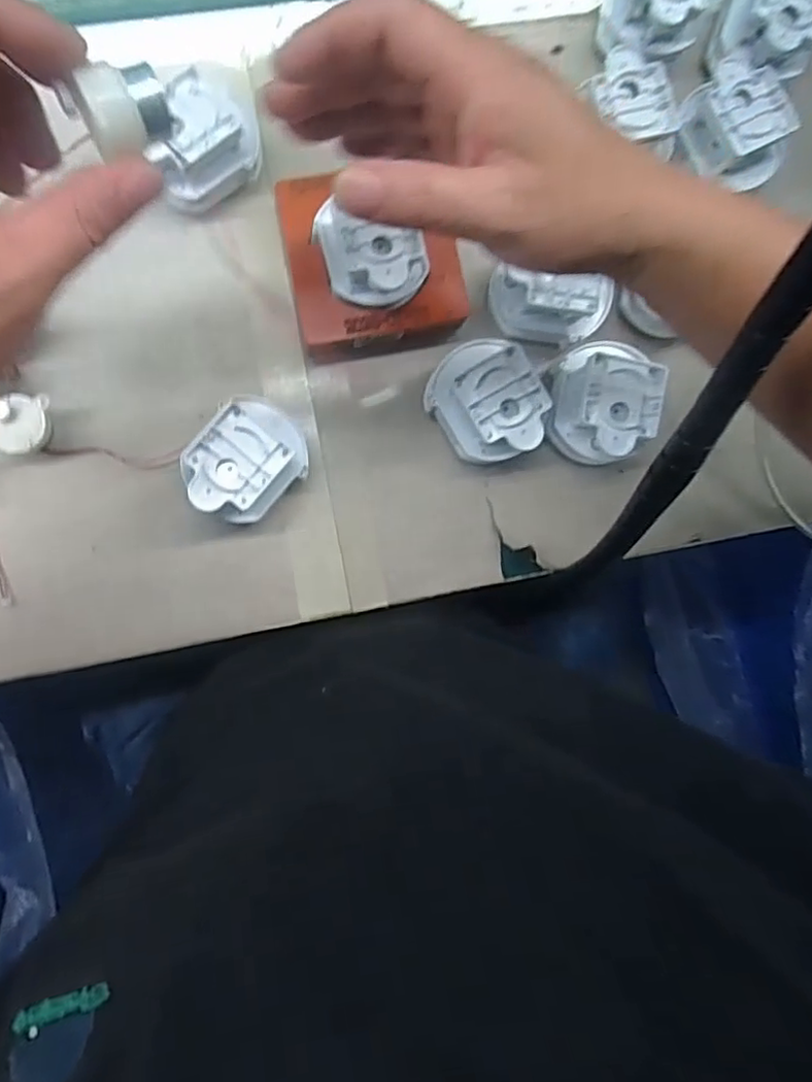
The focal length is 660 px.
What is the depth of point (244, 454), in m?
0.350
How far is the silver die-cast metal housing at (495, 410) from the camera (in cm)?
38.7
